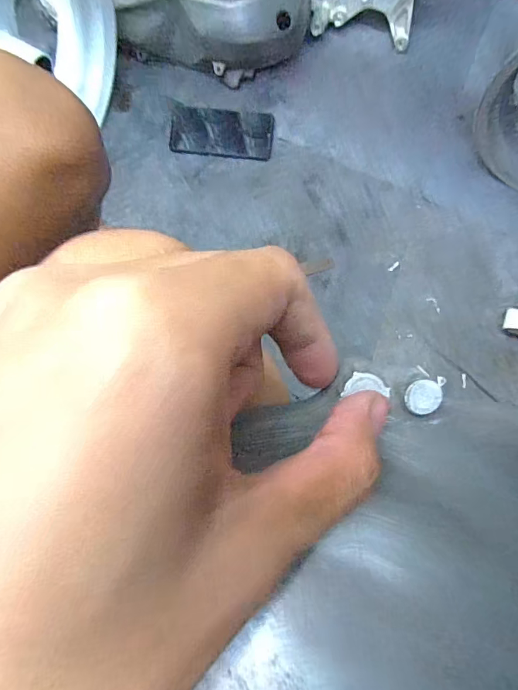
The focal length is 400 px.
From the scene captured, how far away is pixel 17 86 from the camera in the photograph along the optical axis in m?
0.222

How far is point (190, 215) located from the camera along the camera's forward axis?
2.115ft

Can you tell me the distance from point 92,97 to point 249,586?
29.67 inches

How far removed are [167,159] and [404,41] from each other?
43.5 cm

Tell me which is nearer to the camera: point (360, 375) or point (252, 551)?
point (252, 551)

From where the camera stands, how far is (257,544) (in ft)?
0.255

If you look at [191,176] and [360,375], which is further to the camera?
[191,176]

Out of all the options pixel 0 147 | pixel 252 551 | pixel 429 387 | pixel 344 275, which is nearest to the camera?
pixel 252 551

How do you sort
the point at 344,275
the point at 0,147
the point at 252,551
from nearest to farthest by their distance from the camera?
the point at 252,551
the point at 0,147
the point at 344,275

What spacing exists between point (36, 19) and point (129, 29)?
0.595 feet

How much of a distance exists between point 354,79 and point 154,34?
32.2 cm

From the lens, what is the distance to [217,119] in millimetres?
657

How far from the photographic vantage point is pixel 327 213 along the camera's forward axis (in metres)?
0.651

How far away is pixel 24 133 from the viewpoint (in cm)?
22.2

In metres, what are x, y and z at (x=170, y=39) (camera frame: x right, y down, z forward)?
(-0.134, -0.465, 0.606)

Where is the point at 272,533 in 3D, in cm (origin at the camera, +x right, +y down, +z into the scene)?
(0.3, 3.8, 8.1)

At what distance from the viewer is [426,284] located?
644 mm

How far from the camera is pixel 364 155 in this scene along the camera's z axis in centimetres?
65.4

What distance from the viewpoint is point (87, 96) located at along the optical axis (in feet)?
2.066

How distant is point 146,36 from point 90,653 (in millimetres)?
763

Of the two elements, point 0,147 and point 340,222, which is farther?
point 340,222

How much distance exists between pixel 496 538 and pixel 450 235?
61.7 cm

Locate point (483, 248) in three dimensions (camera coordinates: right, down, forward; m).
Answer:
(0.362, -0.156, 0.642)
